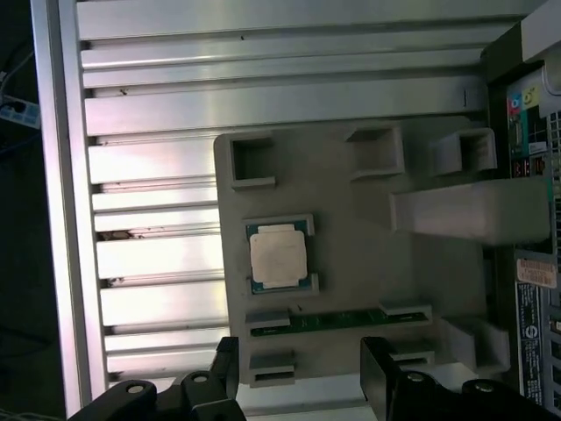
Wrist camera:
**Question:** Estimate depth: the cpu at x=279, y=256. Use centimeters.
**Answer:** 27.1 centimetres

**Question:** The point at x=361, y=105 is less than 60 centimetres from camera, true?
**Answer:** yes

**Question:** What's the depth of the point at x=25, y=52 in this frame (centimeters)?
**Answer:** 108.4 centimetres

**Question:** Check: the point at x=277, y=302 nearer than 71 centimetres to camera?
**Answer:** yes

